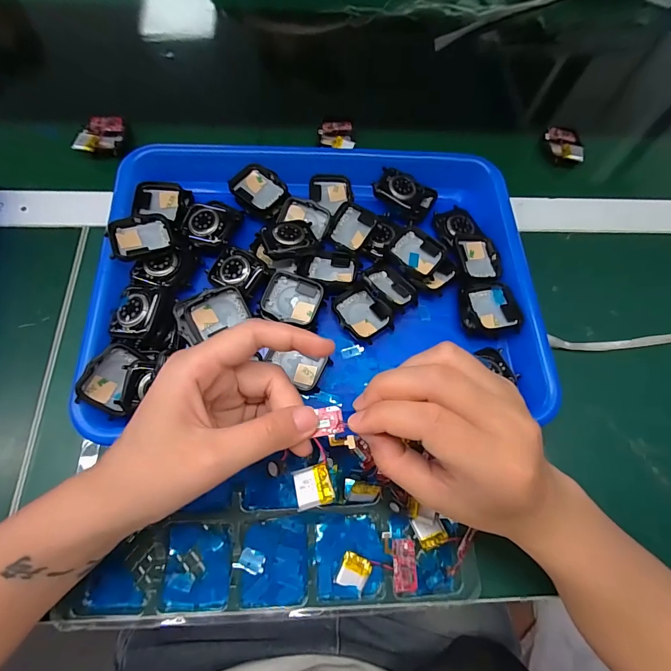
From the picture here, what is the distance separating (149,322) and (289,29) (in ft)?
2.47

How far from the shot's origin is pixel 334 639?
0.36 metres

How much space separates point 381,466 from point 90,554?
6.09 inches

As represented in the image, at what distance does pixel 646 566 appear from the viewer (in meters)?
0.21

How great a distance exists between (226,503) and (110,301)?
165mm

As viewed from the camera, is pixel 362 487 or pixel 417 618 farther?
pixel 417 618

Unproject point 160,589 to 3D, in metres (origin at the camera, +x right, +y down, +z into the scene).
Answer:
(-0.110, 0.160, 0.237)

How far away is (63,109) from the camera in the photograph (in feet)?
4.38

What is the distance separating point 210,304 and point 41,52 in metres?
1.50

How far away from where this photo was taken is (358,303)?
0.978 feet

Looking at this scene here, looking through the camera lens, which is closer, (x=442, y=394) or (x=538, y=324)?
(x=442, y=394)

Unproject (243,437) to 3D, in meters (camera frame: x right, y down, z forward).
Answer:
(-0.042, 0.047, 0.172)

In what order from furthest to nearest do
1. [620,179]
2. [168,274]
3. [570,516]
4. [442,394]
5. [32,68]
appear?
[32,68]
[620,179]
[168,274]
[570,516]
[442,394]

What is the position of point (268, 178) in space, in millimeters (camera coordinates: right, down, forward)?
(-58, -136, 324)

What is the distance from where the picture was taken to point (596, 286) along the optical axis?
415 mm

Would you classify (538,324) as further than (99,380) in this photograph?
Yes

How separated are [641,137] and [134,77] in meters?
1.79

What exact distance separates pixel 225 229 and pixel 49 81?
1489 millimetres

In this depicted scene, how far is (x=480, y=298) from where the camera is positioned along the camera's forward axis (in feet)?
0.98

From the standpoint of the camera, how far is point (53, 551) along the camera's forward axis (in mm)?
174

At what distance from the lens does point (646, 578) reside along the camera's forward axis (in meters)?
0.20

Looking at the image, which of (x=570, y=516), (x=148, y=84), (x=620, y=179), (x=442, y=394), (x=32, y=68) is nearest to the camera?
(x=442, y=394)

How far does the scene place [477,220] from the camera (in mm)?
338
